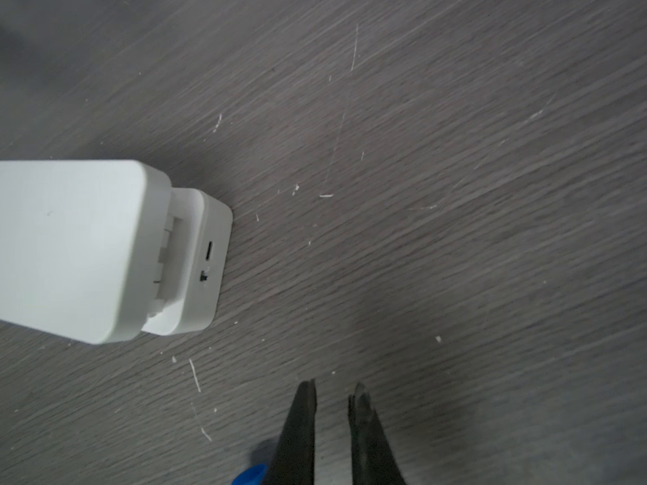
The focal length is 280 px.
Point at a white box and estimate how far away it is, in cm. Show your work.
Position in the image: (66, 243)
Endpoints: (94, 160), (94, 344)
Span in pixels = 344 - 160 = 184 px
Real span: about 6.9 cm
Distance = focal length * real span / span in pixels = 280 * 6.9 / 184 = 10.5 cm
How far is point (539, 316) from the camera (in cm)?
10.9
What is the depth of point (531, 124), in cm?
12.3
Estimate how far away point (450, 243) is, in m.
0.124
